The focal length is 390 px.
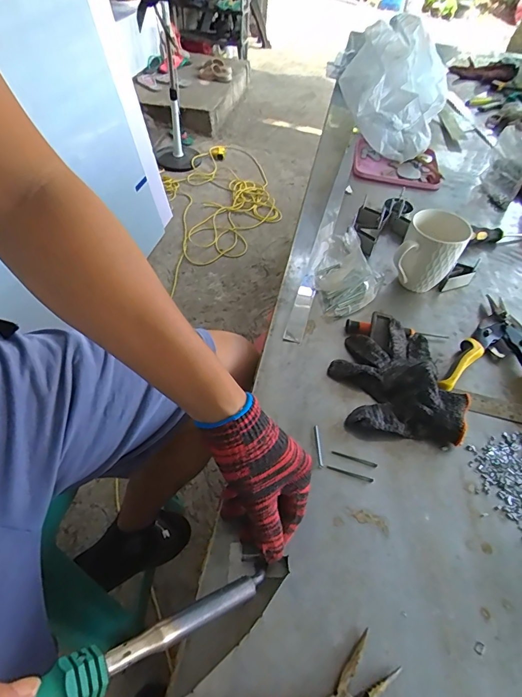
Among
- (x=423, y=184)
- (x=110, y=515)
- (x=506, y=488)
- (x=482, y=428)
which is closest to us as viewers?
(x=506, y=488)

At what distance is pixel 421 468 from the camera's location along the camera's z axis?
439mm

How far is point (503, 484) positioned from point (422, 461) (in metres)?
0.09

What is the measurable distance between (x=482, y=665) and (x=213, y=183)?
91.78 inches

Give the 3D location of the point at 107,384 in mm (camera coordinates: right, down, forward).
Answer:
(-175, 41, 446)

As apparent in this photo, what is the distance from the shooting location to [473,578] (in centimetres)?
37.1

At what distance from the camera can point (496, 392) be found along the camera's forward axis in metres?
0.51

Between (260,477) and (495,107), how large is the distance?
1.37m

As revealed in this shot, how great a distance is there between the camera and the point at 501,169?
0.85 metres

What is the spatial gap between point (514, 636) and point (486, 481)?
140 millimetres

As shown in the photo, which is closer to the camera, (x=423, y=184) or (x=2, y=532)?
(x=2, y=532)

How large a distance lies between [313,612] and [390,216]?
0.64 m

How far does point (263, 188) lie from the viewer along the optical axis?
2.21 metres

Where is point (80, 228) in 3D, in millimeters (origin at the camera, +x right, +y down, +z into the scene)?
(-139, -92, 301)

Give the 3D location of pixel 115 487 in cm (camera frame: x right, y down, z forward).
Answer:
(-42.2, 40.4, 114.1)

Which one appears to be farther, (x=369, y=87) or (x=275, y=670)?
(x=369, y=87)

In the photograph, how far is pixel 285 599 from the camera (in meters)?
0.35

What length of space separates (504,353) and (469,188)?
489 millimetres

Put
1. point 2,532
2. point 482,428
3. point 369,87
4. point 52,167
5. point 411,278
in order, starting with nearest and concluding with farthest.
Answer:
point 52,167 → point 2,532 → point 482,428 → point 411,278 → point 369,87

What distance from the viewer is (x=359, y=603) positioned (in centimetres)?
35.1

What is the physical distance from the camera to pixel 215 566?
36.0 centimetres

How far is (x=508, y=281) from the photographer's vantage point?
65.7cm
